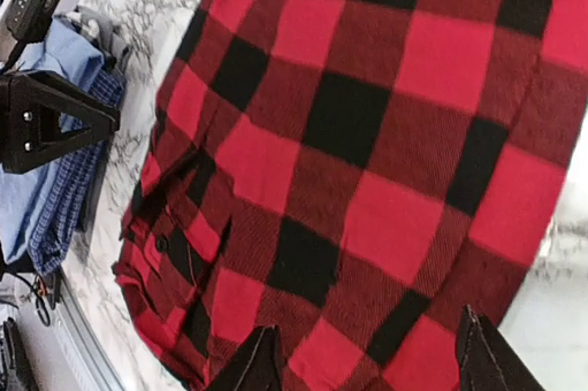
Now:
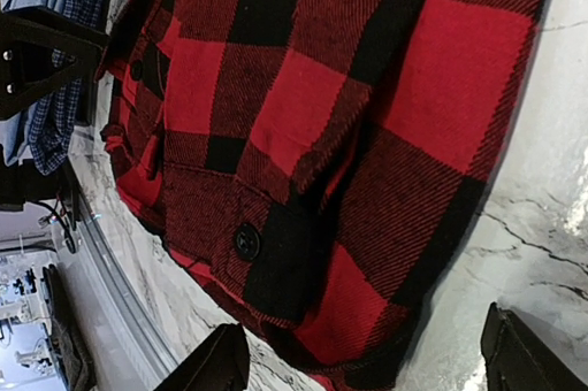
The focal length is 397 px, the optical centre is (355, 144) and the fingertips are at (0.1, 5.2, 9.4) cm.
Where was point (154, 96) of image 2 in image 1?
[184, 280]
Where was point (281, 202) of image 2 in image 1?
out of view
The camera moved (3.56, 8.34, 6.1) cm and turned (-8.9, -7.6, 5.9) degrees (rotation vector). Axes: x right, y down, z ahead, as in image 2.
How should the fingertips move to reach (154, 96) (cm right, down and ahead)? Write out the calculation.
In image 1: (184, 280)
Lens distortion: too large to triangulate
Depth by eye ~ 19.0 cm
Right of the camera ~ -10.6 cm
Down from the camera ~ -2.6 cm
Offset = (right, down, depth) - fingertips = (-10.6, -2.6, 19.0) - (0.1, 5.2, 9.4) = (-10.7, -7.8, 9.6) cm
Between the fingers? no
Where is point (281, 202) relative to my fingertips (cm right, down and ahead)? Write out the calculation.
In image 1: out of view, so can't triangulate
Depth by eye ~ 11.7 cm
Right of the camera = (x - centre x) * depth / focal length = (281 - 355) * 11.7 / 397 = -2.2 cm
Down from the camera = (y - centre y) * depth / focal length = (202 - 144) * 11.7 / 397 = 1.7 cm
Offset = (right, down, depth) - fingertips = (-2.2, 1.7, 11.7) - (0.1, 5.2, 9.4) = (-2.3, -3.5, 2.3) cm
Between the fingers? no
